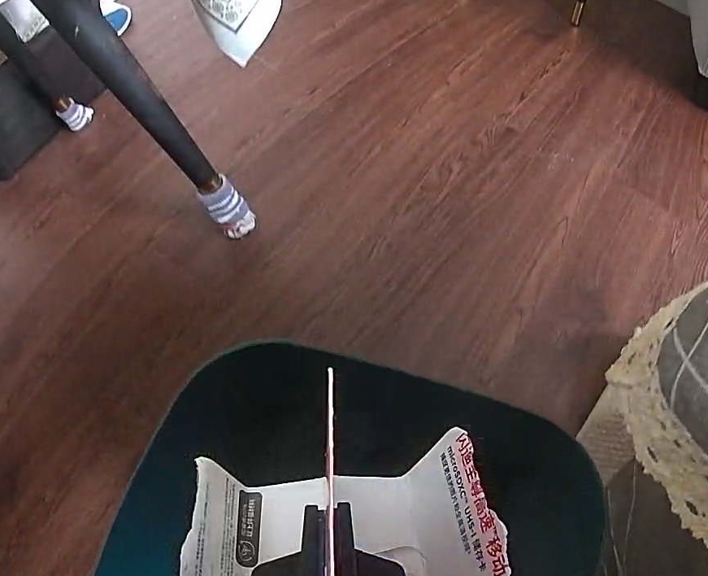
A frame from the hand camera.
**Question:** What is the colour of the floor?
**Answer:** The floor is reddish-brown.

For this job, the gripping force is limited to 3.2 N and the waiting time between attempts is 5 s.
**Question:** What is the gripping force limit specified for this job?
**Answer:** 3.2 N

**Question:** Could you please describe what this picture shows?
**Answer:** The picture shows a gripper above a dark green surface with torn white printed packaging, set against a wood-look floor where dark furniture legs wear striped sock-like covers.

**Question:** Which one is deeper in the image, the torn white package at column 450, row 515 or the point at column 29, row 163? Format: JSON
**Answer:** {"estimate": "point at column 29, row 163"}

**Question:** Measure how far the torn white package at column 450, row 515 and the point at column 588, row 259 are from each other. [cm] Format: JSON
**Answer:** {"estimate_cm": 57.3}

